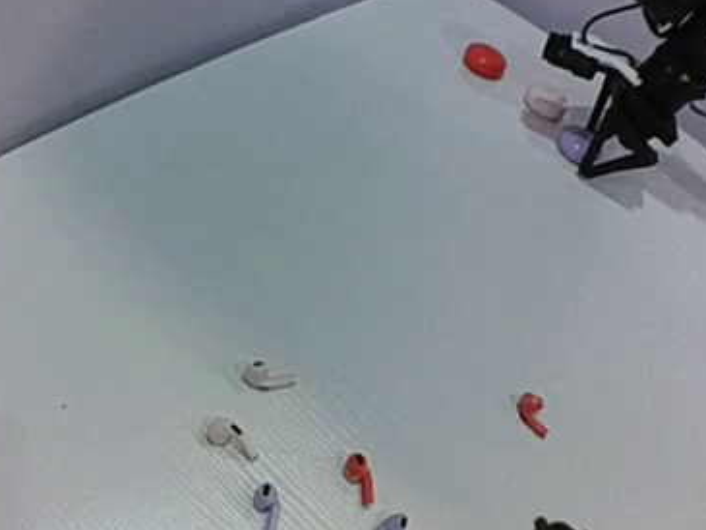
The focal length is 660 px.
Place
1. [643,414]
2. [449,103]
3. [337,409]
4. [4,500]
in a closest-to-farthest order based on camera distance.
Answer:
[4,500]
[337,409]
[643,414]
[449,103]

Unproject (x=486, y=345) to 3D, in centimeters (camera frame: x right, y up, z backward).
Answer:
(9.6, -5.7, -46.6)

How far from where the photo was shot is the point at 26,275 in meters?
0.395

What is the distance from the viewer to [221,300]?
1.402ft

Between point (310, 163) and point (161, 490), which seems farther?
point (310, 163)

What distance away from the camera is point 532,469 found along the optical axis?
0.413 m

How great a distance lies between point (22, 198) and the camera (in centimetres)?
43.1

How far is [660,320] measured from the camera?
53.6cm

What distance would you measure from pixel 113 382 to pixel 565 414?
1.003 feet

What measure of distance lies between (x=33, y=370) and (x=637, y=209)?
0.558 metres

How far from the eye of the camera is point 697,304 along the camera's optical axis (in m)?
0.562

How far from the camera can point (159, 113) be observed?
0.522 m

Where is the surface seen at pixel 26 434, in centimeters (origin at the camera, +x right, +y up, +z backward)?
(-18.2, -9.9, -33.4)

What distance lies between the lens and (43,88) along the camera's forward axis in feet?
1.483

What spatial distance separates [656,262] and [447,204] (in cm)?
21.8

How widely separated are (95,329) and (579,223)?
42.2cm

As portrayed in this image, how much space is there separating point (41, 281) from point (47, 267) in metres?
0.012

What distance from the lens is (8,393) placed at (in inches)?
13.55

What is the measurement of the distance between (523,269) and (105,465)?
0.348 meters

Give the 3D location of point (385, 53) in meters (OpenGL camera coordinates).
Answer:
(0.038, 0.221, -0.671)

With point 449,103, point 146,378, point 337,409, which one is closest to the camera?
point 146,378

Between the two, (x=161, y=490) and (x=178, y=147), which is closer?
(x=161, y=490)
